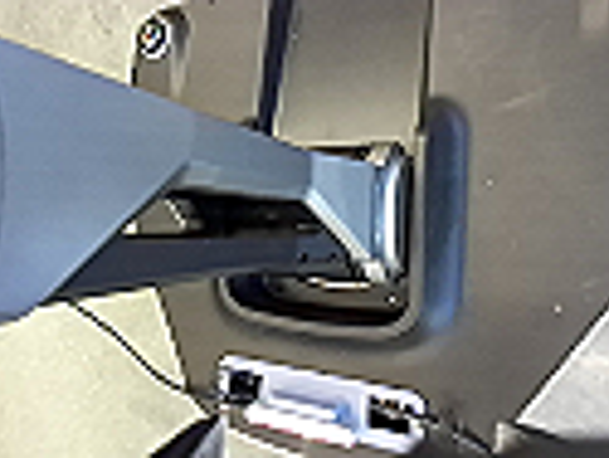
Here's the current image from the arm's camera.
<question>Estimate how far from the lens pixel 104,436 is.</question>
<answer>about 1013 millimeters</answer>
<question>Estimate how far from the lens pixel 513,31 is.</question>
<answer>about 387 millimeters</answer>
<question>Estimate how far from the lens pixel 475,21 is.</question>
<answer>about 402 millimeters</answer>
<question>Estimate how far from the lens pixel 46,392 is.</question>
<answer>about 1122 millimeters</answer>
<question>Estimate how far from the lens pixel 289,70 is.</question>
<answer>about 541 millimeters</answer>
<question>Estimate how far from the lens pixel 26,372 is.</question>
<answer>about 1158 millimeters</answer>
